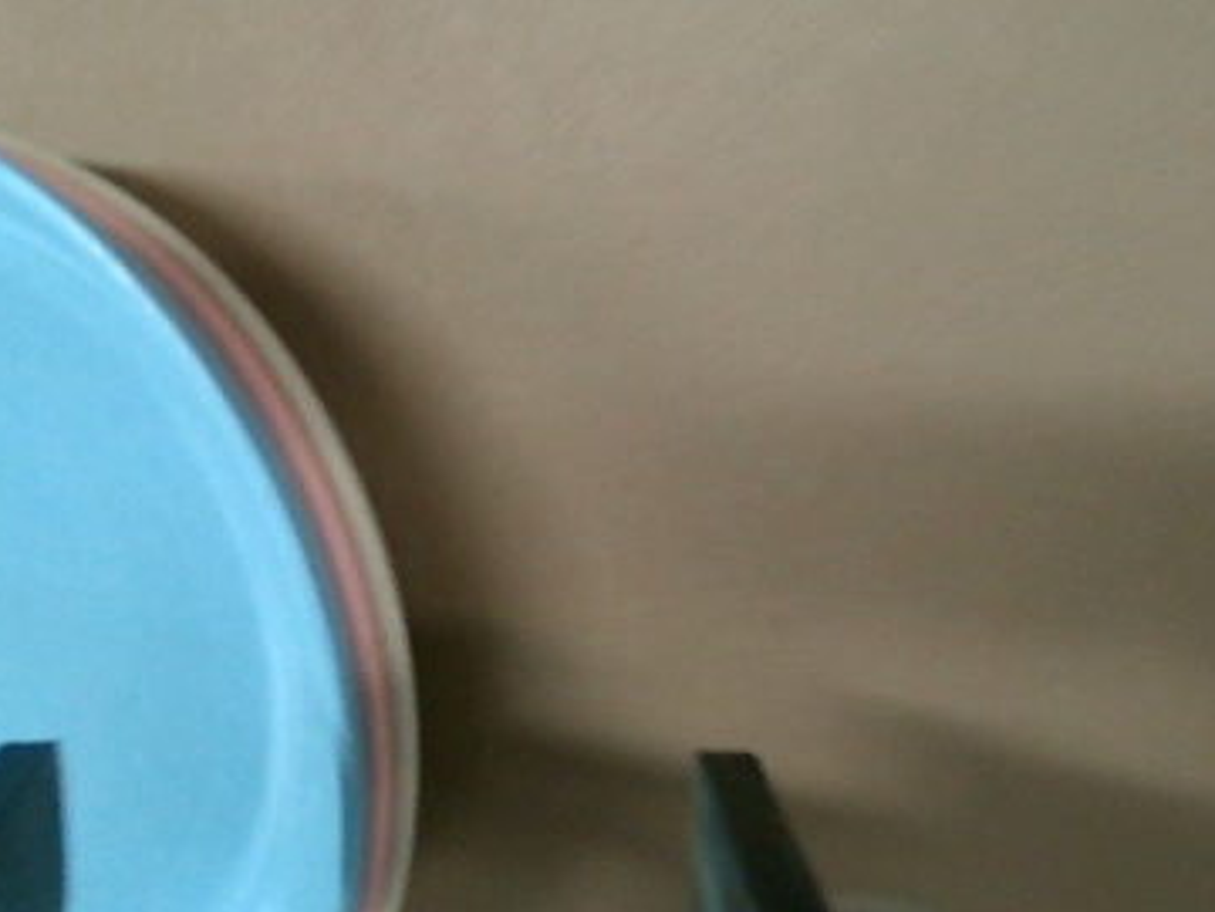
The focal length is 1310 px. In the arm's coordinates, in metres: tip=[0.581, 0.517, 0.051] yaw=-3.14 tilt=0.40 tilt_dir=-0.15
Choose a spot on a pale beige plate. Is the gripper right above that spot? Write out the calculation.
Pale beige plate: at (403, 815)
Spot straight below the gripper: (535, 672)
Error right in the image: about -0.011 m
Error up in the image: about -0.015 m
Image right, in the arm's axes = (cos(yaw), sin(yaw)) = (cos(-3.14), sin(-3.14)) = (-1.000, -0.002)
Image up, in the arm's axes = (-sin(yaw), cos(yaw)) = (0.002, -1.000)
Move = error right * image right + error up * image up = -0.011 * (-1.000, -0.002) + (-0.015) * (0.002, -1.000) = (0.011, 0.015) m
New position = tip + move = (0.581, 0.517) + (0.011, 0.015) = (0.592, 0.532) m
Length of the move = sqrt(0.011^2 + 0.015^2) = 0.019 m
Lined up (within 0.02 m)? 0.019 < 0.02, so yes
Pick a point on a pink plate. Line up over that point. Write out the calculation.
Pink plate: at (349, 623)
Spot straight below the gripper: (535, 672)
Error right in the image: about -0.015 m
Error up in the image: about 0.016 m
Image right, in the arm's axes = (cos(yaw), sin(yaw)) = (cos(-3.14), sin(-3.14)) = (-1.000, -0.002)
Image up, in the arm's axes = (-sin(yaw), cos(yaw)) = (0.002, -1.000)
Move = error right * image right + error up * image up = -0.015 * (-1.000, -0.002) + 0.016 * (0.002, -1.000) = (0.015, -0.016) m
New position = tip + move = (0.581, 0.517) + (0.015, -0.016) = (0.596, 0.501) m
Length of the move = sqrt(0.015^2 + (-0.016)^2) = 0.022 m
Lined up before moving (within 0.02 m)? 0.022 >= 0.02, so no
